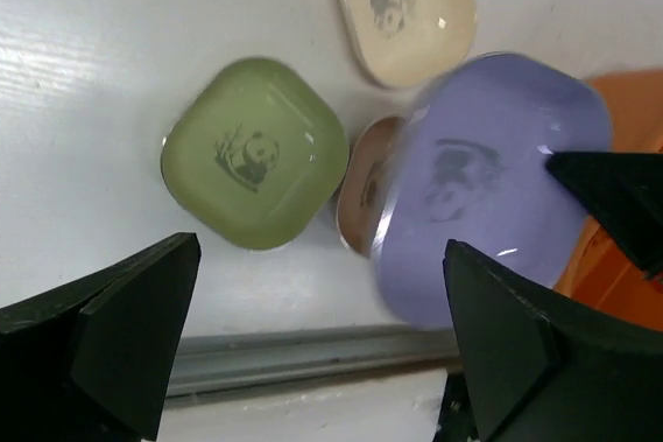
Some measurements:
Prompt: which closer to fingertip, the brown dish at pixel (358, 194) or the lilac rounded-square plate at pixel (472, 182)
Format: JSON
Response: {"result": "lilac rounded-square plate"}

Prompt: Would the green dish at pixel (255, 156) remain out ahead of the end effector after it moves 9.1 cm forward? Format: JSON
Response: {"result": true}

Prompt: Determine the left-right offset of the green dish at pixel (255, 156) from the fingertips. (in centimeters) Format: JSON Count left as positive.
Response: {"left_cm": 6.8}

